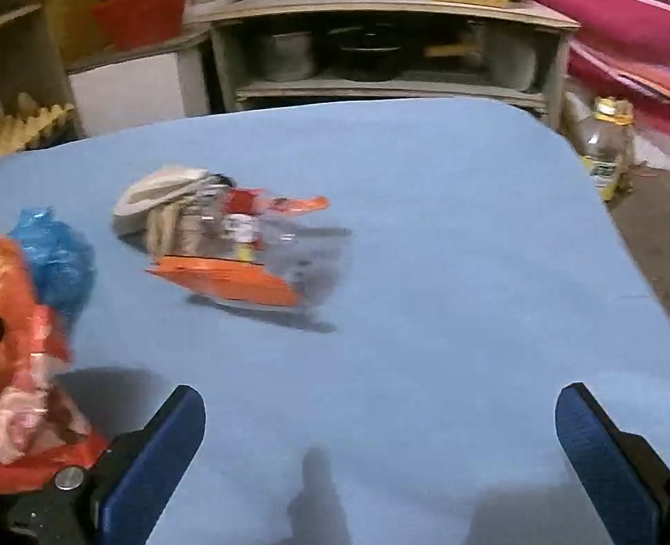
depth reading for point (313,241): 0.26 m.
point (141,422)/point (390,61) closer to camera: Point (141,422).
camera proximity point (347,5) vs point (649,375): Point (649,375).
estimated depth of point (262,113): 0.41 m.
